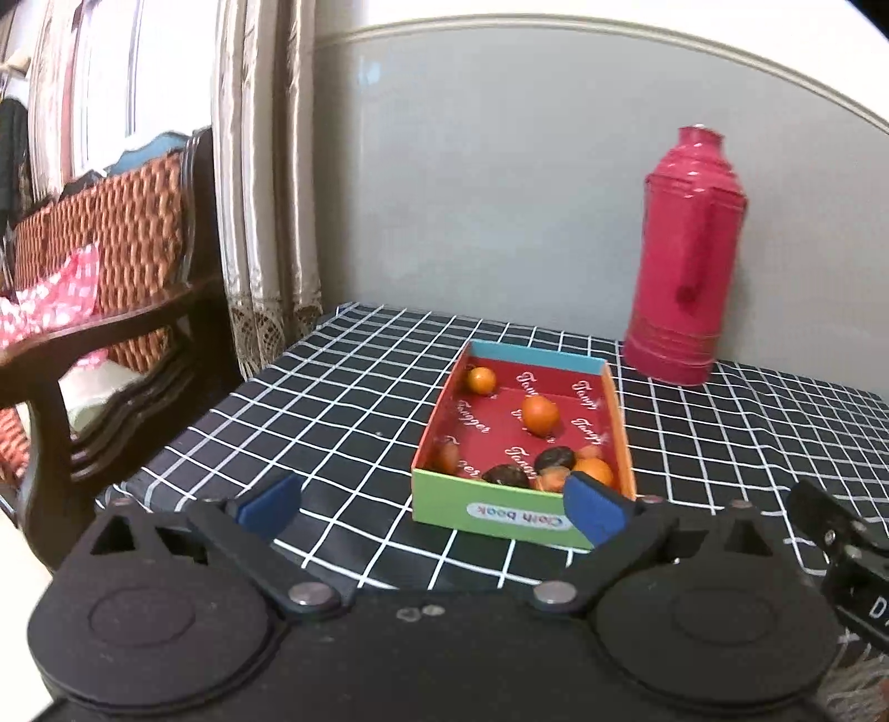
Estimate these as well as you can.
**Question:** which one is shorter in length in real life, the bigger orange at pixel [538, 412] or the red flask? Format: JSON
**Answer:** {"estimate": "bigger orange"}

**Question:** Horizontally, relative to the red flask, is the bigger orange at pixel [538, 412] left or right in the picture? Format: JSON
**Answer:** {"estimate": "left"}

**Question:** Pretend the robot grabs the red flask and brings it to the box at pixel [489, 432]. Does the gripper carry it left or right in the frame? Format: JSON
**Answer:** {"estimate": "left"}

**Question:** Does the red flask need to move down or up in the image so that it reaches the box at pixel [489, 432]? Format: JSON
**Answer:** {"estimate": "down"}

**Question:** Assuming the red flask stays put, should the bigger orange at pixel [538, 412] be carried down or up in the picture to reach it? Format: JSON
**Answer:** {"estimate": "up"}

